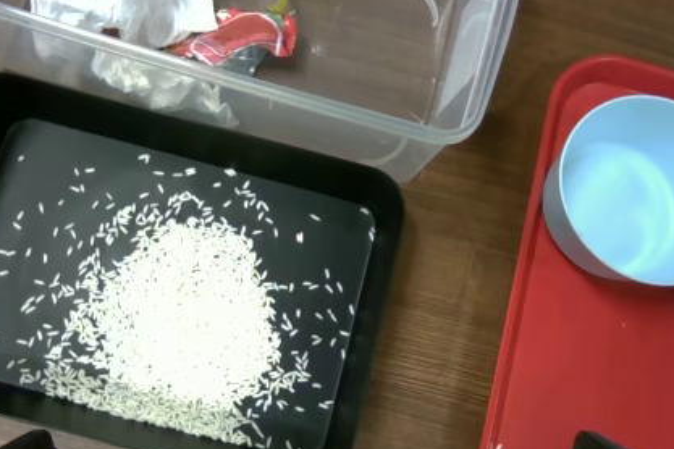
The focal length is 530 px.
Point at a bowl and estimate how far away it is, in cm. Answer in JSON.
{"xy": [645, 189], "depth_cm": 36.1}
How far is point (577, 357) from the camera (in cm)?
34.1
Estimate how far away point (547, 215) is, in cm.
34.2
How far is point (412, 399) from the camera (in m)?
0.331
